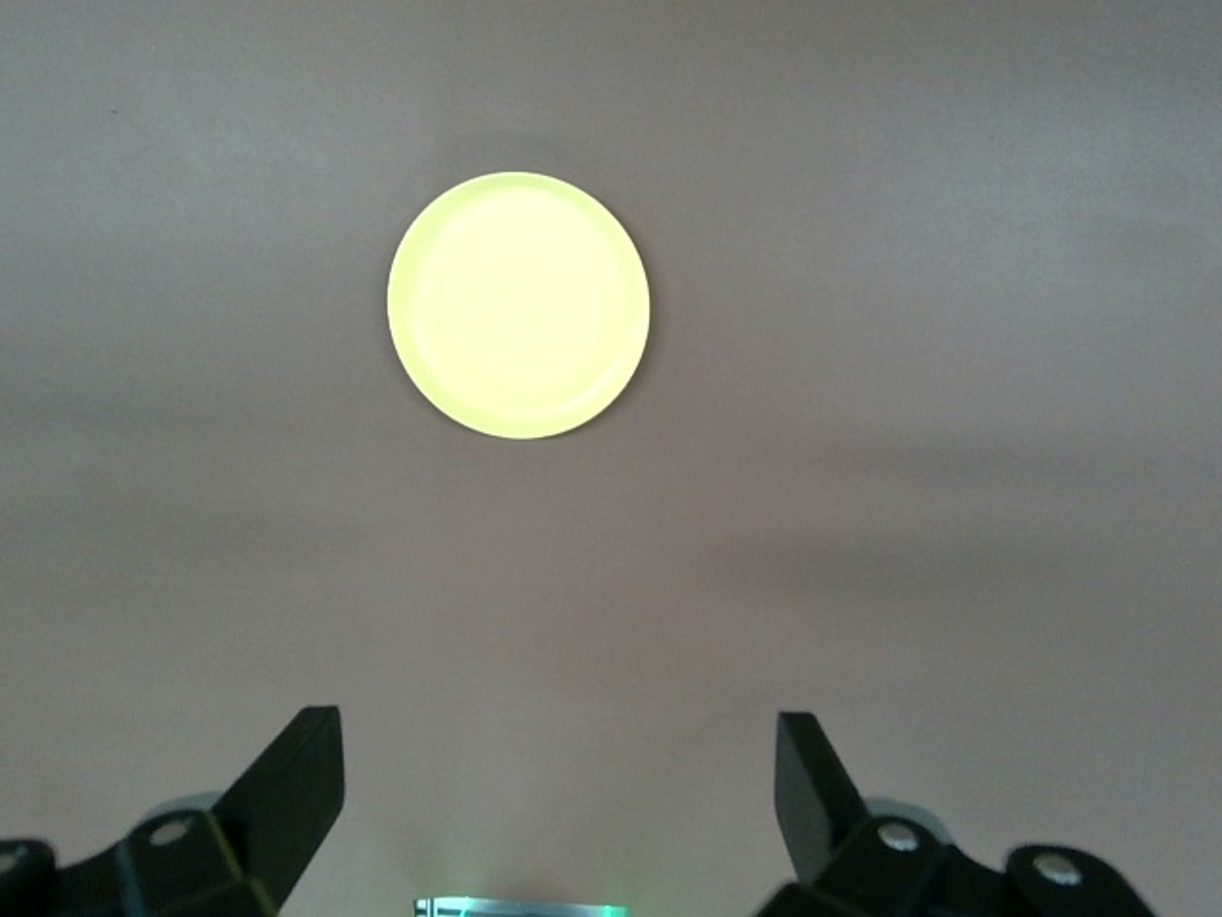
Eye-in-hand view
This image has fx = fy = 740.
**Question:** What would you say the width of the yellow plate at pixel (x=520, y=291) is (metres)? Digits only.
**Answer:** 0.184

